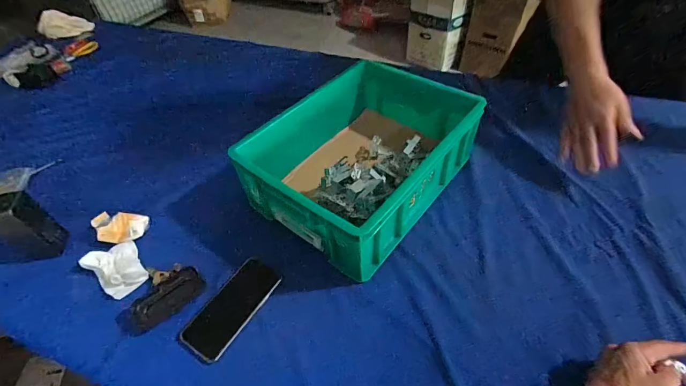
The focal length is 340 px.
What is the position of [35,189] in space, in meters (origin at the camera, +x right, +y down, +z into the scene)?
(-0.649, -0.007, 0.727)

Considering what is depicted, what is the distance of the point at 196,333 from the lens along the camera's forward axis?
524 millimetres

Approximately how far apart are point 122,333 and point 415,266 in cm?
48.1

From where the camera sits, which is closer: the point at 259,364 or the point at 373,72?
the point at 259,364

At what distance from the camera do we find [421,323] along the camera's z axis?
0.524 metres

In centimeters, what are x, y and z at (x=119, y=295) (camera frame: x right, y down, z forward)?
(-37.1, 17.0, 57.2)

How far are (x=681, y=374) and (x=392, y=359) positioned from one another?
35.5 centimetres

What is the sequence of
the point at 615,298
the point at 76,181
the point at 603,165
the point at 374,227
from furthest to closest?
1. the point at 76,181
2. the point at 603,165
3. the point at 615,298
4. the point at 374,227

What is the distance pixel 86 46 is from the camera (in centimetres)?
120.1

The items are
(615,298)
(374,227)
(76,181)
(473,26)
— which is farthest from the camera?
(473,26)

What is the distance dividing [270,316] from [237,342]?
0.196 feet

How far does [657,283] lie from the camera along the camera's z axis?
1.794ft

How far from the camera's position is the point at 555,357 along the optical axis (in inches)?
19.01

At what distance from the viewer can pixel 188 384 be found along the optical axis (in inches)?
19.09

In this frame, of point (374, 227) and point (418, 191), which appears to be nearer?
point (374, 227)

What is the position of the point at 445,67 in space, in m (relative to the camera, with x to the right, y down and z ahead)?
(0.714, -0.875, 2.411)

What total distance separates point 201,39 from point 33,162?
0.732m

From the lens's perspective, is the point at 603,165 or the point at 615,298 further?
the point at 603,165

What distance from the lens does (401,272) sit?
586 mm

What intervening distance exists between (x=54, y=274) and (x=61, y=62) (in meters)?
0.886

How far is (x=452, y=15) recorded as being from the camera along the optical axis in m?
2.129

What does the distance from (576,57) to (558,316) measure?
1.679 feet

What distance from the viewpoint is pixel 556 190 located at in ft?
2.295
